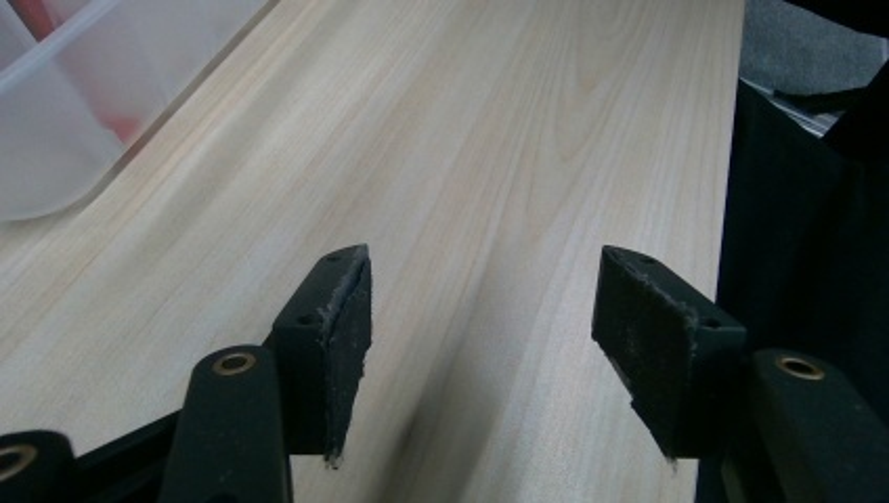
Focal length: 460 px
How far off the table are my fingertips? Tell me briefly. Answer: The tool tip's height over the table is 1.3 inches.
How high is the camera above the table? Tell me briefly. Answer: The camera is 5.4 inches above the table.
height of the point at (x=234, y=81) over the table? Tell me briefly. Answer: The point at (x=234, y=81) is 0.0 inches above the table.
